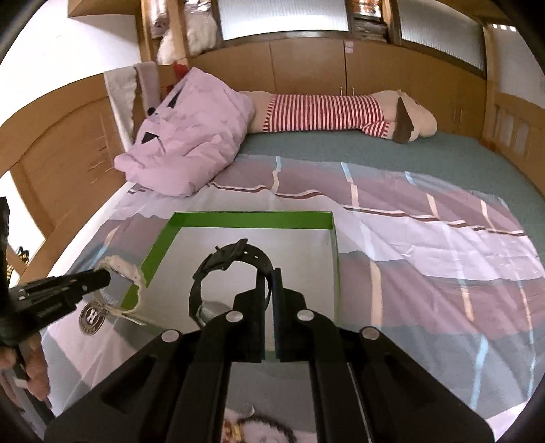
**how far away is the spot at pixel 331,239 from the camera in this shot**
About 31.5 cm.

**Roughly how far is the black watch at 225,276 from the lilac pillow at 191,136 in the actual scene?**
About 44.7 cm apart.

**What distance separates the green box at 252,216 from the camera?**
Somewhere near 33.5 cm.

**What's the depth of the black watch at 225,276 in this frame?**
Somewhere near 30.5 cm.

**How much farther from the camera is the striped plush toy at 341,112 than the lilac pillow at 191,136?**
The striped plush toy at 341,112 sits 22.3 cm further back.

